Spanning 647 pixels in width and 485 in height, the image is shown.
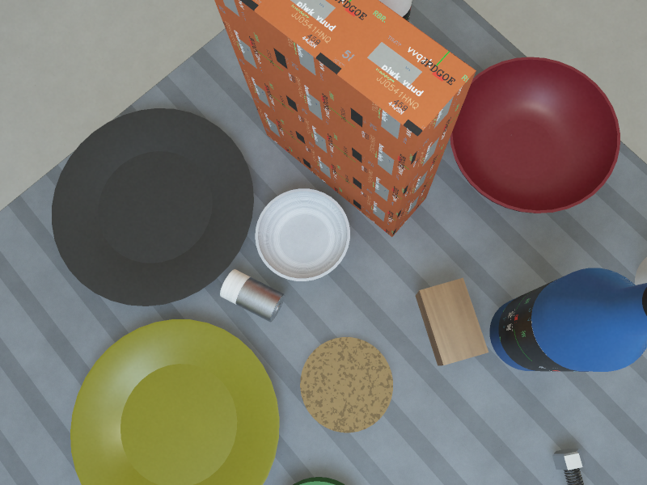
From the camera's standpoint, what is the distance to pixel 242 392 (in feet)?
1.96

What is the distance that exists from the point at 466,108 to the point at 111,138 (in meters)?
0.41

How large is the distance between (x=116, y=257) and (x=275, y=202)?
0.620 ft

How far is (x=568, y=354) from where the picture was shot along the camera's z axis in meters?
0.41

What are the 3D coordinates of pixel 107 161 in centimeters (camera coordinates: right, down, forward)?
(-25.0, -9.4, 66.3)

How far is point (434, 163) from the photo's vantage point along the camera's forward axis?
0.50 meters

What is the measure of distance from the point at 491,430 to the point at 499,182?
0.865 feet

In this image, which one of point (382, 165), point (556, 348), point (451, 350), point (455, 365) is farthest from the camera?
point (455, 365)

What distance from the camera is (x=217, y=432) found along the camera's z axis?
594 millimetres

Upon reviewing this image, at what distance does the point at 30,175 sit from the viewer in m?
1.70

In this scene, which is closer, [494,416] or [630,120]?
[494,416]

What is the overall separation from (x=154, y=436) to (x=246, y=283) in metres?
0.19

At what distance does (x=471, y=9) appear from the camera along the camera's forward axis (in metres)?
0.69

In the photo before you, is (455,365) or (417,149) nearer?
(417,149)

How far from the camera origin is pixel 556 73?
62.4cm

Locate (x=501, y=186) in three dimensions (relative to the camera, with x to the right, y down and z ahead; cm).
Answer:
(19.5, -6.2, 62.9)

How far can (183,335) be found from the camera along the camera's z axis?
1.994 ft
